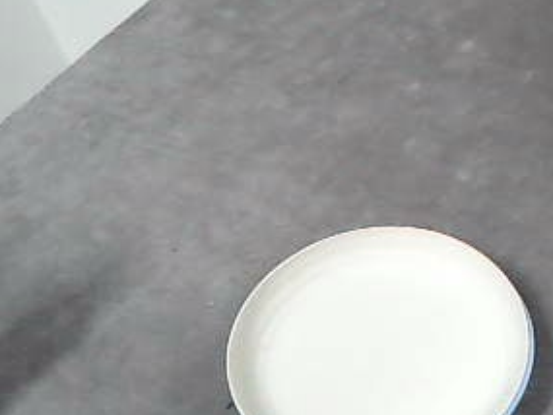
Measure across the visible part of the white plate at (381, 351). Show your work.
Real size ≈ 20.5 cm
Opposite edges: (227, 355), (532, 355)
Size in the image = 532 - 227 = 305 px
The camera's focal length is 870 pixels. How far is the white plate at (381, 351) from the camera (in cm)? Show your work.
Depth = focal length * real size / size in the image = 870 * 20.5 / 305 = 58.5 cm
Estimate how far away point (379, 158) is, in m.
0.743
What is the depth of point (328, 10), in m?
0.916
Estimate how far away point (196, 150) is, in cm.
81.3
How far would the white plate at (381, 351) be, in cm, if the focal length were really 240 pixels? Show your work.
Depth = focal length * real size / size in the image = 240 * 20.5 / 305 = 16.1 cm
